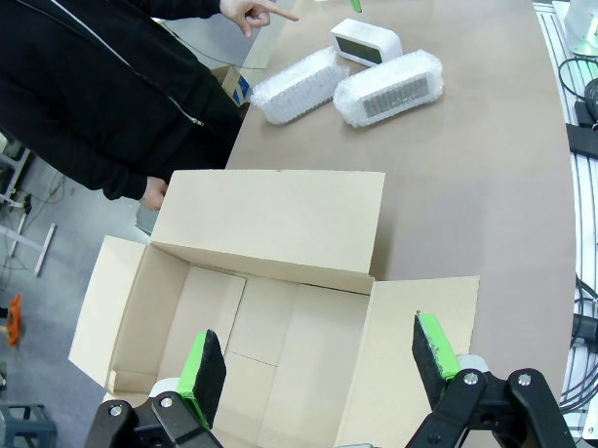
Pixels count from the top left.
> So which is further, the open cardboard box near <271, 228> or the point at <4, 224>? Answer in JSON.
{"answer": "point at <4, 224>"}
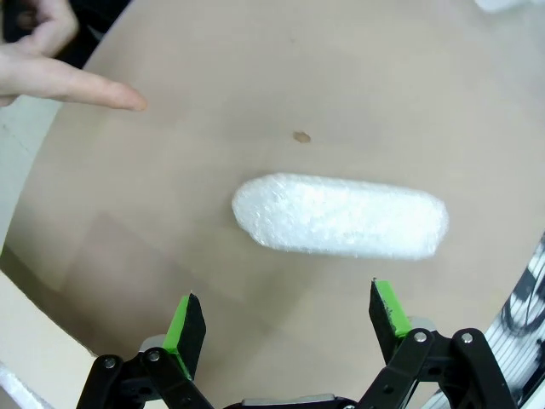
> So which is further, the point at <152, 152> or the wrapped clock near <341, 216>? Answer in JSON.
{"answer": "point at <152, 152>"}
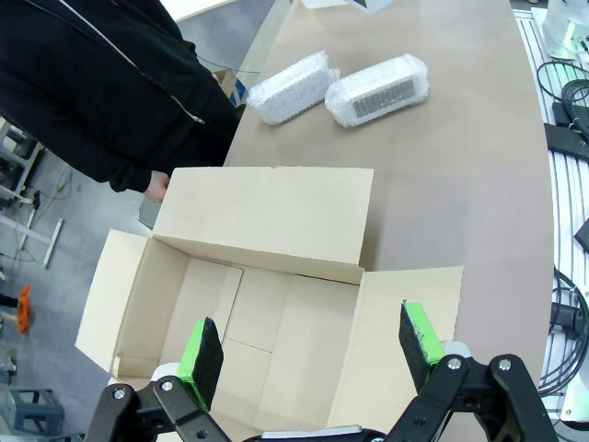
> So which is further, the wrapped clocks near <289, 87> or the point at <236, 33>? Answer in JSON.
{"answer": "point at <236, 33>"}
